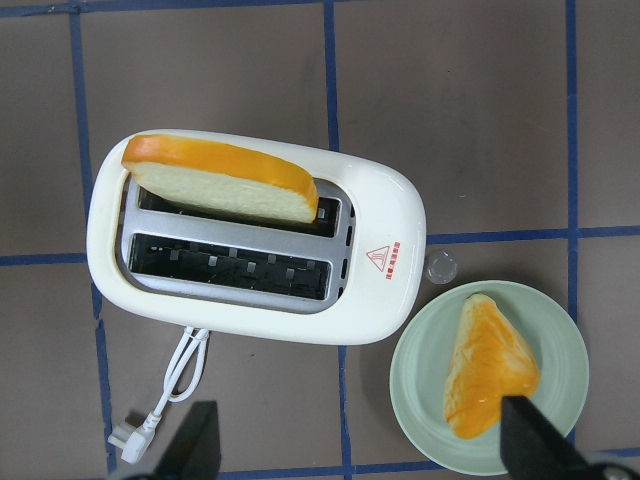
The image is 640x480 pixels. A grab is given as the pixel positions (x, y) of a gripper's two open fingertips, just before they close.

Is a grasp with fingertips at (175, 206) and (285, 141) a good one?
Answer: Yes

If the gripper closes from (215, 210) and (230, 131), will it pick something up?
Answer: Yes

